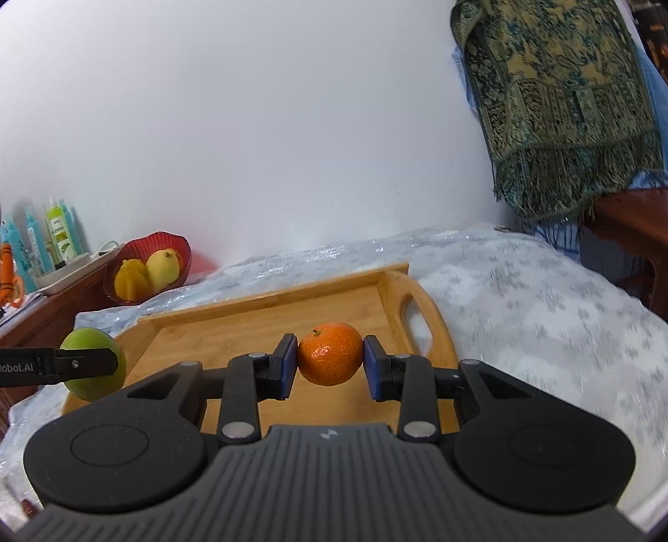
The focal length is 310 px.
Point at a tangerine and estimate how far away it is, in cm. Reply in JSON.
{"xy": [330, 352], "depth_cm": 12.8}
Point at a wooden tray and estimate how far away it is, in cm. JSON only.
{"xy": [372, 299], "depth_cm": 33.7}
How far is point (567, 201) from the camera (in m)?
0.488
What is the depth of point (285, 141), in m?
0.635
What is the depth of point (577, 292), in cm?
26.5
